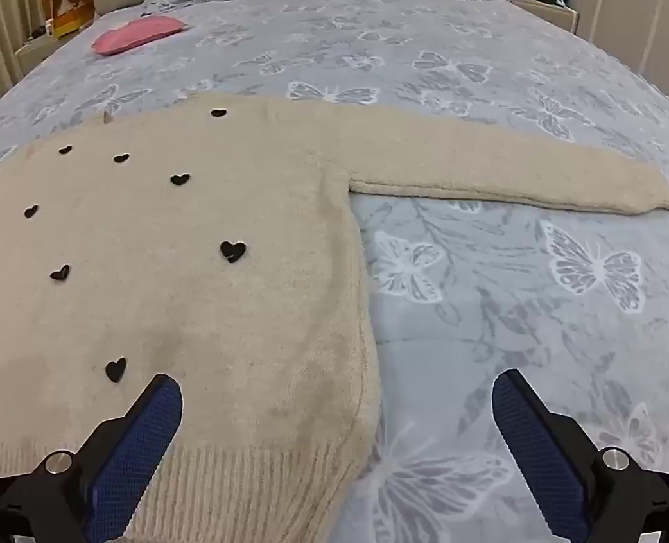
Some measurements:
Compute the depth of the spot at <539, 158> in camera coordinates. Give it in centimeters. The distance from the camera to the spot at <539, 158> is 39.8 cm.
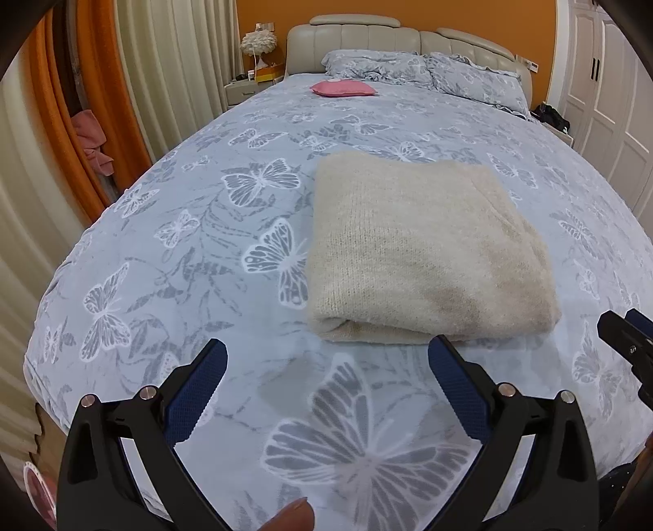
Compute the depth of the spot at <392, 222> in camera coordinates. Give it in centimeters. The distance from the camera to the spot at <392, 222> is 18.6 cm.
